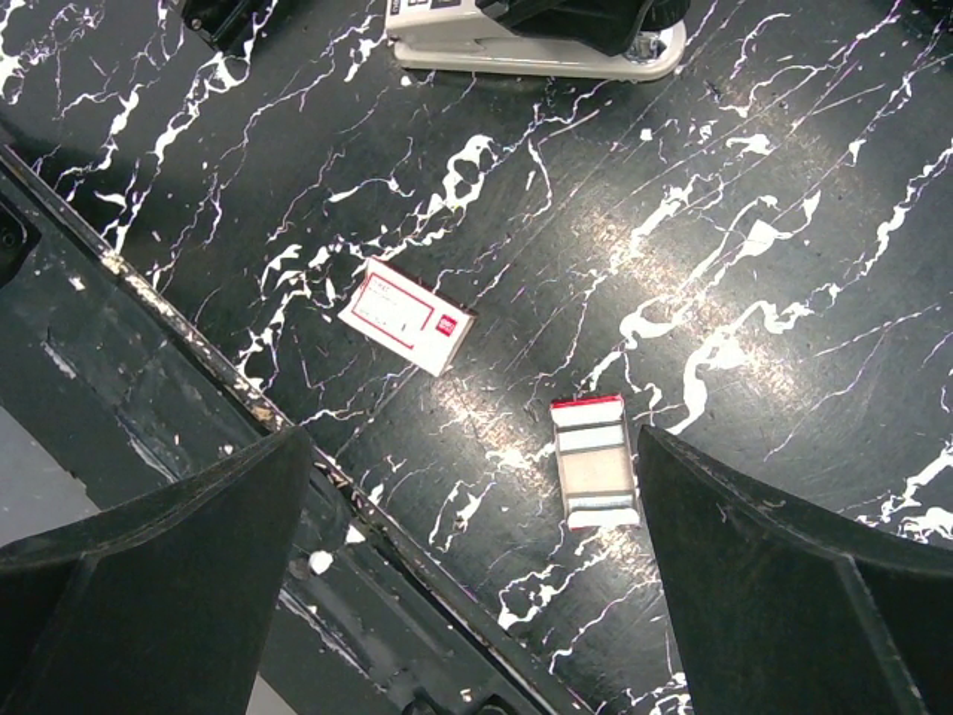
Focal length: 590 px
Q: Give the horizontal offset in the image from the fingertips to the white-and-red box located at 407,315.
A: Probably 1.5 in to the left.
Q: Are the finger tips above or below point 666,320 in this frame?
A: The finger tips appear below point 666,320 in the frame.
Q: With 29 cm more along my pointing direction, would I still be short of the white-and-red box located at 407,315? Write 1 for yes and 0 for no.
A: 0
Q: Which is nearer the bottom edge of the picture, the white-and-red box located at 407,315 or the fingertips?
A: The fingertips are closer to the bottom edge than the white-and-red box located at 407,315.
